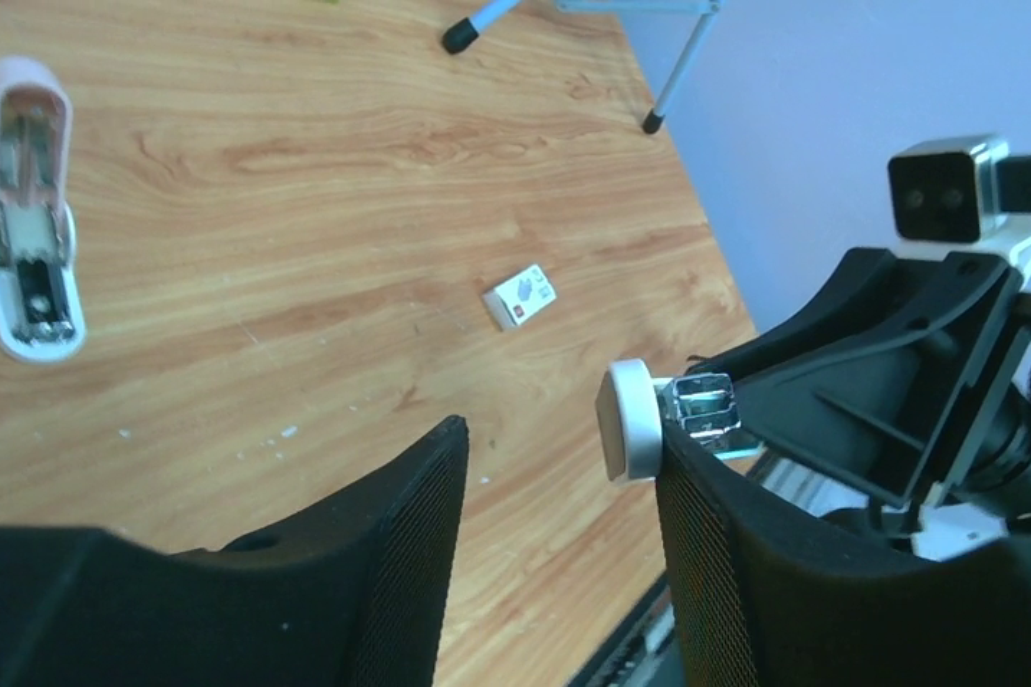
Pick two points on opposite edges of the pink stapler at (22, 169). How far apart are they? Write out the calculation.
Real size ≈ 11.2 cm
Endpoints: (16, 56), (34, 363)
Size in the image = √((34 - 16)² + (363 - 56)²) = 308 px
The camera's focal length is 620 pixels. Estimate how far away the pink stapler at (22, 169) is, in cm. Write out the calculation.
Distance = focal length · real size / size in the image = 620 · 11.2 / 308 = 22.5 cm
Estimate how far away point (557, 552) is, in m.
0.415
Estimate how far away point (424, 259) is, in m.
0.411
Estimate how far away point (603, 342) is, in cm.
52.6
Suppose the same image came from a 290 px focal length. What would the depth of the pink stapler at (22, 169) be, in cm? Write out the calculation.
Distance = focal length · real size / size in the image = 290 · 11.2 / 308 = 10.5 cm
